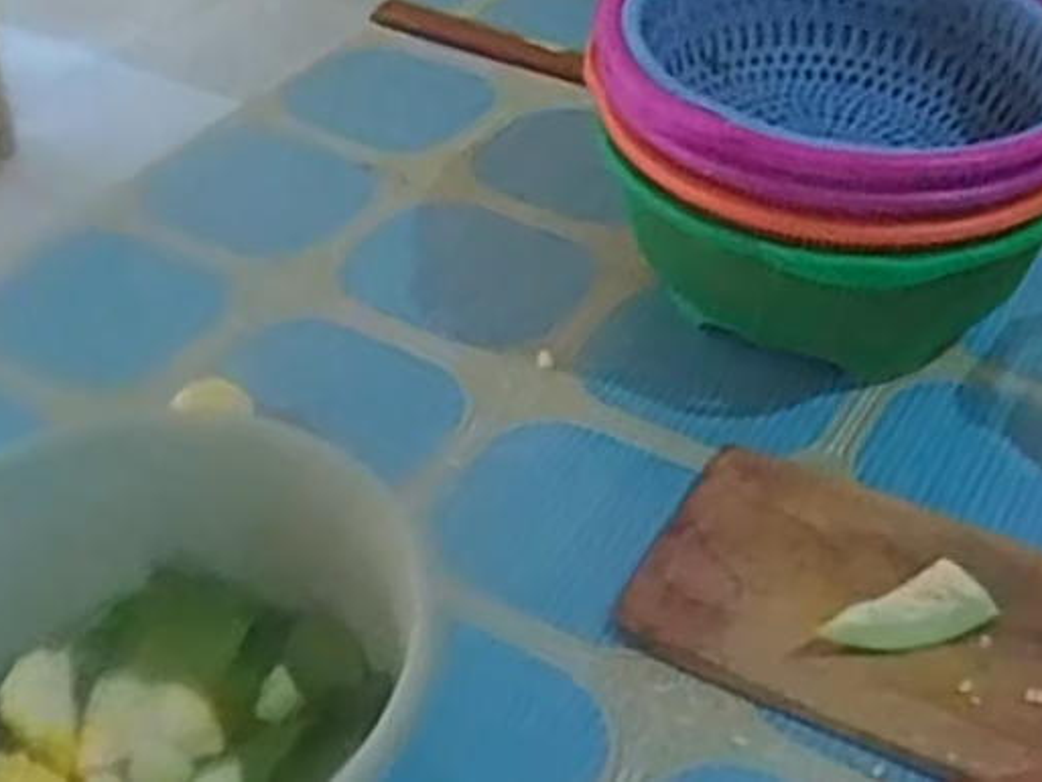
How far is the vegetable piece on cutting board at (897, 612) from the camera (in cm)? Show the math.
Edges: (837, 647), (973, 576)
Physical size ≈ 7.3 cm
Apparent size = sqrt((973 - 837)^2 + (647 - 576)^2) = 153 px
Focal length ≈ 1430 px
Distance = focal length * physical size / apparent size = 1430 * 7.3 / 153 = 68.2 cm
